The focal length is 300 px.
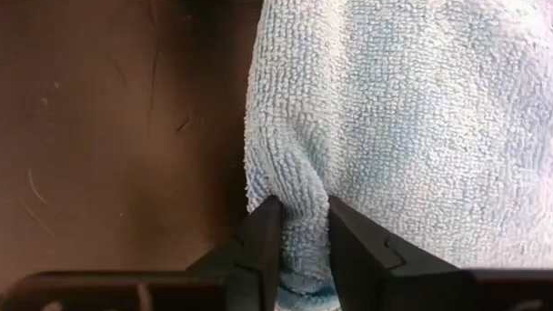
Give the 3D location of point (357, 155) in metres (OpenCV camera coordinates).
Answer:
(0.030, 0.000, 0.107)

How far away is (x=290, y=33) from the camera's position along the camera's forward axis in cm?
9.5

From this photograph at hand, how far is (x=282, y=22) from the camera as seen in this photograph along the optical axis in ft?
0.310

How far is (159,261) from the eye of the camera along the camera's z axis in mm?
102

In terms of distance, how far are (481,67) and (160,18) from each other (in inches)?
4.64

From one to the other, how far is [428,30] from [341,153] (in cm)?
5.5

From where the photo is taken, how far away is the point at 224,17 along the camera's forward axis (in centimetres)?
9.9

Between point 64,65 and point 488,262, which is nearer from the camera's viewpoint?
point 64,65

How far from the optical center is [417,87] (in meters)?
0.107

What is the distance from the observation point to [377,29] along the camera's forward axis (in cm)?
10.4

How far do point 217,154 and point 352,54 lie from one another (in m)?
0.059

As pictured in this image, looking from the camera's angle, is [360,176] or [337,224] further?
[360,176]

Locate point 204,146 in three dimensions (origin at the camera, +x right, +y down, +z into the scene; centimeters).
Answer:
(-2.5, -0.3, 10.1)

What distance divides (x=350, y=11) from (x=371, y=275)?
3.37 inches

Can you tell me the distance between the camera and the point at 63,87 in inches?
3.75

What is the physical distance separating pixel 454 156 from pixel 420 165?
0.58 inches

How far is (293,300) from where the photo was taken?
93mm

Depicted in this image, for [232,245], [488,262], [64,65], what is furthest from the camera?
[488,262]

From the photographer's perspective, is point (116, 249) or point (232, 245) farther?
point (116, 249)

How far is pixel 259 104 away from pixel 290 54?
19 millimetres

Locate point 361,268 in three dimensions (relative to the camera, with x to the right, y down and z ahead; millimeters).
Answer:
(20, 27, 69)

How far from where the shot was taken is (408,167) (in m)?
0.109

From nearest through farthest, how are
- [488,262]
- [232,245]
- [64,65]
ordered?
[232,245], [64,65], [488,262]
